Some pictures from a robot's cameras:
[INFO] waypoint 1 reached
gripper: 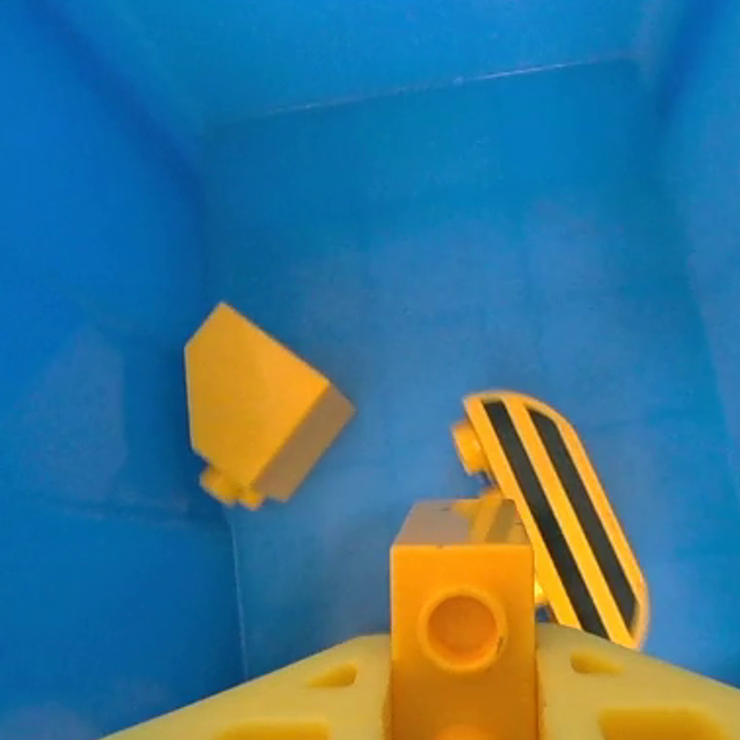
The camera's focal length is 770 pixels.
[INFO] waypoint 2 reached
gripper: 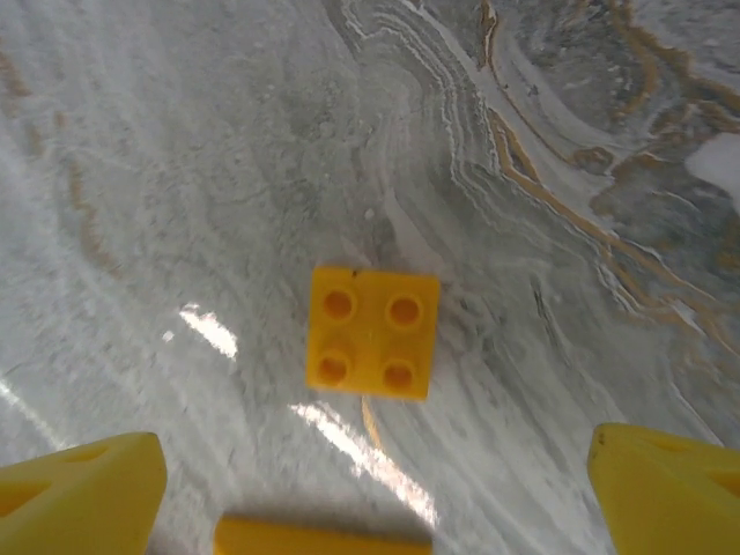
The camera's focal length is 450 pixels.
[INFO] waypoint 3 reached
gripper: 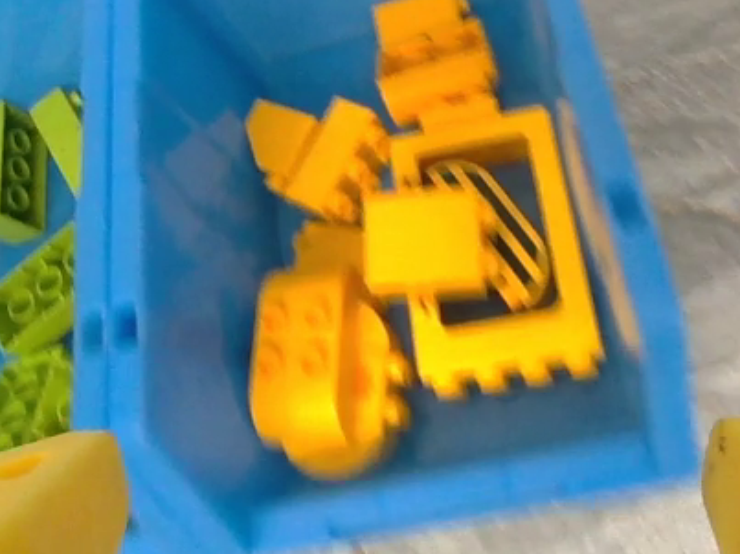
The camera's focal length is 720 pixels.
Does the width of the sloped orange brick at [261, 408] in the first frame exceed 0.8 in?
Yes.
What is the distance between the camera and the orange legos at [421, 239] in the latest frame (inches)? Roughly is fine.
Around 9 in.
